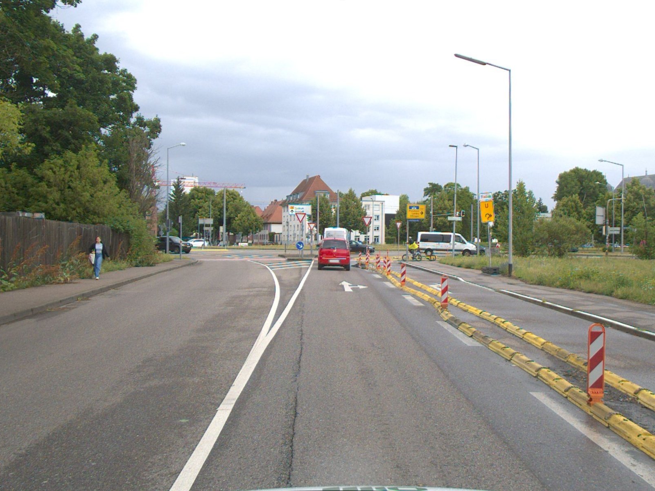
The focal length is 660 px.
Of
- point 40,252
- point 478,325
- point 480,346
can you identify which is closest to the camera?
point 480,346

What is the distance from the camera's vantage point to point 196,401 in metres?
6.33

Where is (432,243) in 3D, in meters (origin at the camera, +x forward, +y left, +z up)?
(64.85, -10.37, 0.19)

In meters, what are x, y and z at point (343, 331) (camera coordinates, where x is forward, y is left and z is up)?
(10.99, -0.26, -1.36)

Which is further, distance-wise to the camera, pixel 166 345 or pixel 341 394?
pixel 166 345

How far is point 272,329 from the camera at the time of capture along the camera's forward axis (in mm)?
11273

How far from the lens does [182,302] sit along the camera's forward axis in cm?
1683

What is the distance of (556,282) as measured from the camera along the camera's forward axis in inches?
867

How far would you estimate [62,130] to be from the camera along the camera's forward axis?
4133 cm

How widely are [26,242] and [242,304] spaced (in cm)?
909

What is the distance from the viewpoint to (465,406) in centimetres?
618

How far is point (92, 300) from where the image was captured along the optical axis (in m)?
17.8

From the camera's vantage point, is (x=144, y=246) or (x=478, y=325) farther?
(x=144, y=246)

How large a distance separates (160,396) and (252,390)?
0.91 metres

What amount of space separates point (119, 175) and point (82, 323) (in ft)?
104

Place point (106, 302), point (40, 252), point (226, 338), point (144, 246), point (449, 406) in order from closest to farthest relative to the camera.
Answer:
point (449, 406) → point (226, 338) → point (106, 302) → point (40, 252) → point (144, 246)

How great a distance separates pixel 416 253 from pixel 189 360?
46.3m

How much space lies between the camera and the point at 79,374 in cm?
778

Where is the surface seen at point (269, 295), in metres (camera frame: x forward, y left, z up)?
(18.19, 1.60, -1.31)

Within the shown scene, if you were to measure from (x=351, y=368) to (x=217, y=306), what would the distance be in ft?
26.8

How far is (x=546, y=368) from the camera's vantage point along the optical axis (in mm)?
7630

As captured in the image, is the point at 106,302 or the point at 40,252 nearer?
the point at 106,302

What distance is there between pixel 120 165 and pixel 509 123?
26258 millimetres
